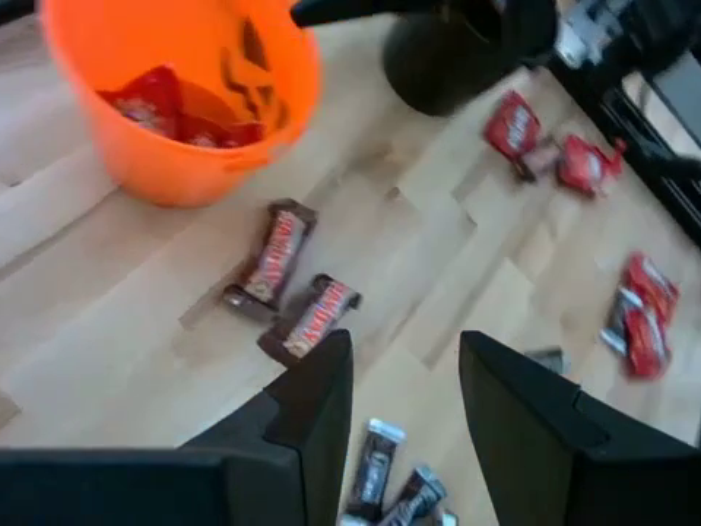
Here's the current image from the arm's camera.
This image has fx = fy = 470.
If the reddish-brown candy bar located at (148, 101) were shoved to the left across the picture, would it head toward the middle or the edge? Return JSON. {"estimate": "the edge"}
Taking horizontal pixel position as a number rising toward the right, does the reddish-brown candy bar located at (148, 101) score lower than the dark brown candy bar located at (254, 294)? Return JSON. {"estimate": "yes"}
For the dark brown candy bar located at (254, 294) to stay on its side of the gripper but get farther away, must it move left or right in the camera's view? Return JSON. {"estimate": "left"}
